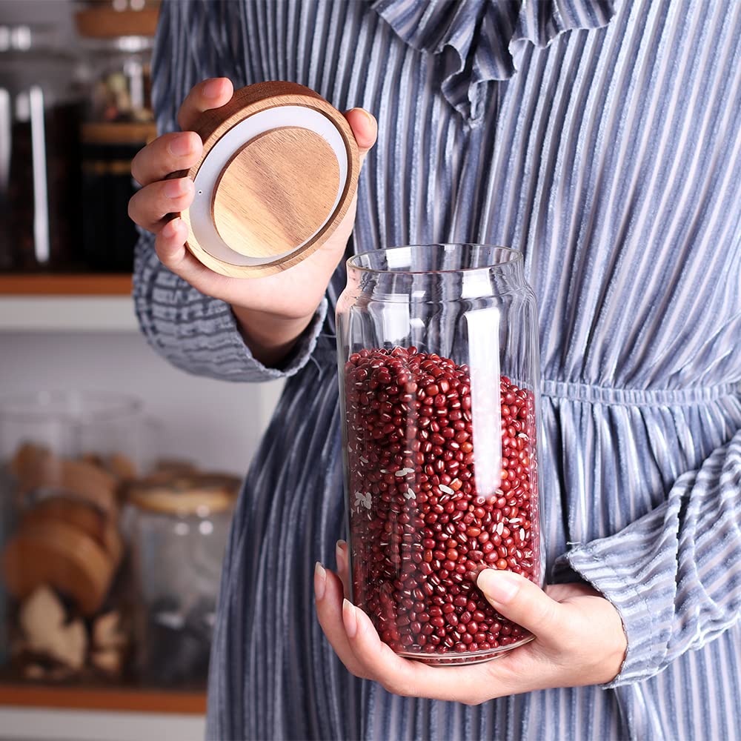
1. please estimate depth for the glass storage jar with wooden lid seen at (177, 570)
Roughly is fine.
The depth is 134 centimetres.
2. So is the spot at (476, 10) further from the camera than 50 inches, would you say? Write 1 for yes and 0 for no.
0
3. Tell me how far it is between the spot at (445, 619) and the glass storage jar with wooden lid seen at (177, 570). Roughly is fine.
About 72 centimetres.
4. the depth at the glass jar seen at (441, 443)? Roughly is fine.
It's roughly 65 centimetres from the lens.
